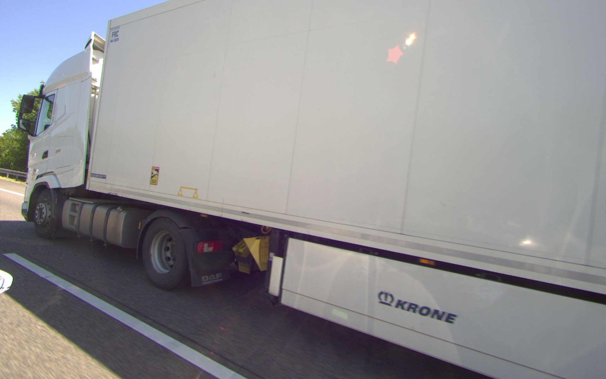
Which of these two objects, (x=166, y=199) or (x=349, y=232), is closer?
(x=349, y=232)

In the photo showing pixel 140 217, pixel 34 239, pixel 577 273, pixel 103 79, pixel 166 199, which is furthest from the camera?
pixel 34 239

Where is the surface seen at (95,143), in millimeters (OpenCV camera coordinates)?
(-3651, -909, 5438)

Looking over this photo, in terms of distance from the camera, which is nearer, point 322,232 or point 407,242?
point 407,242

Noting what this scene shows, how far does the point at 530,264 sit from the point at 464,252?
0.41 meters

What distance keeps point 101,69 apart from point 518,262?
21.5 ft

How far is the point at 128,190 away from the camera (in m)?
4.73

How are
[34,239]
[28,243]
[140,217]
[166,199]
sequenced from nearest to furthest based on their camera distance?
1. [166,199]
2. [140,217]
3. [28,243]
4. [34,239]

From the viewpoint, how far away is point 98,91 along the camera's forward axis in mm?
5500

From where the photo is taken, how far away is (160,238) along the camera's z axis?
442cm

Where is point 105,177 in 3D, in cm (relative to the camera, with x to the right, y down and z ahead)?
(-330, -33, 519)

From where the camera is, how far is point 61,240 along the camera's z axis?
586 cm

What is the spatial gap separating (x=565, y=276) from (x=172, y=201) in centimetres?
409

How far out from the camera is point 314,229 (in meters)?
3.05

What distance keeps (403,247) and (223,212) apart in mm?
2098

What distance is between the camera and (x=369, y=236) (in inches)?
109

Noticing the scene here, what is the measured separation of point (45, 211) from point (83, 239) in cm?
182

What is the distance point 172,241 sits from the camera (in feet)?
15.1

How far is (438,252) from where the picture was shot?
7.95ft

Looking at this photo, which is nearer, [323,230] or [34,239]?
[323,230]

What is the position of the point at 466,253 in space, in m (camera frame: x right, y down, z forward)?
(1.24, 0.41, 2.39)

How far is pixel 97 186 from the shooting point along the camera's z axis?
17.5 ft

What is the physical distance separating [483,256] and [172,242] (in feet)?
13.2
